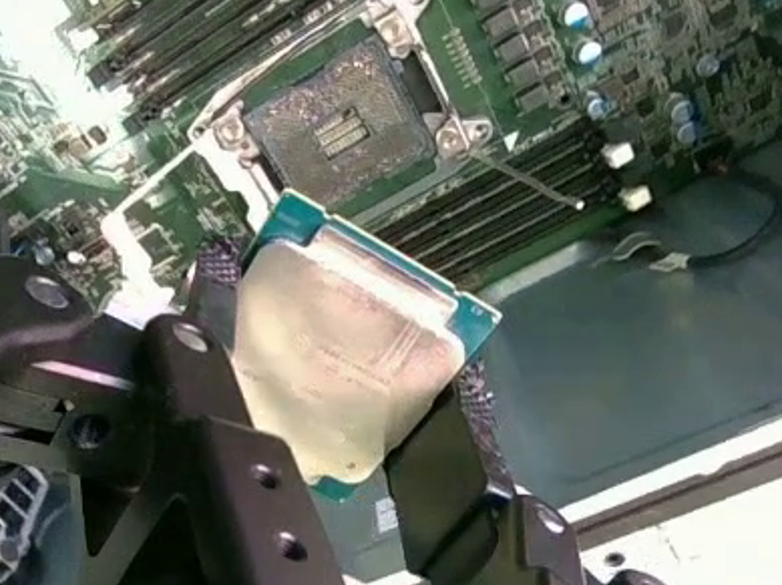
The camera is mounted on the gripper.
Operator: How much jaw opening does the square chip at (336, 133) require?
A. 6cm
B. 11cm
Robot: A
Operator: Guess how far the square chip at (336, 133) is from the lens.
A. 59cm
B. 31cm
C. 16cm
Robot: B
